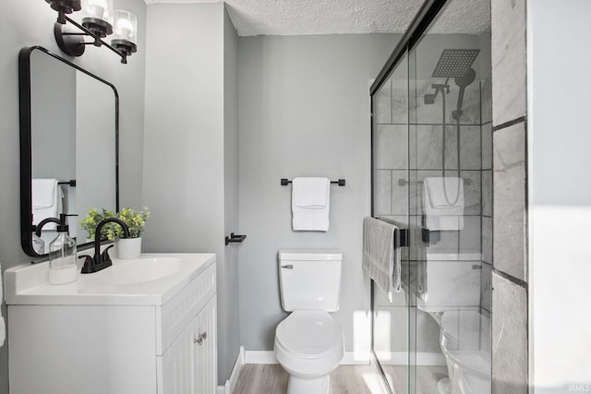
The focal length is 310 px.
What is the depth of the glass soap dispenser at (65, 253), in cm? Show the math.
Opposite edges: (63, 213), (63, 284)
True size ≈ 24.4 cm
Size in the image = 284 − 213 = 71 px
Distance = focal length × true size / size in the image = 310 × 24.4 / 71 = 106.5 cm
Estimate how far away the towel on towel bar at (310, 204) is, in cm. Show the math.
Opposite edges: (310, 177), (310, 231)
True size ≈ 37.7 cm
Size in the image = 231 − 177 = 54 px
Distance = focal length × true size / size in the image = 310 × 37.7 / 54 = 216.4 cm
